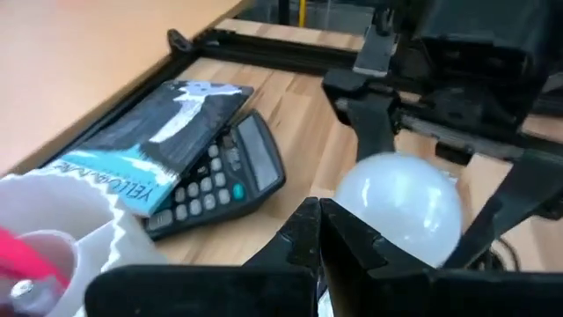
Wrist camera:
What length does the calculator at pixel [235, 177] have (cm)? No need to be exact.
I'd put the calculator at pixel [235, 177] at 14 cm.
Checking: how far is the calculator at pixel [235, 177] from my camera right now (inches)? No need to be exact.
The depth is 11 in.
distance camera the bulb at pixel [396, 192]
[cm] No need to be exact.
I'd estimate 12 cm.
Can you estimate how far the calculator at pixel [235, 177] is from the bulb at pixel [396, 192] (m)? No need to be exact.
That's roughly 0.18 m.
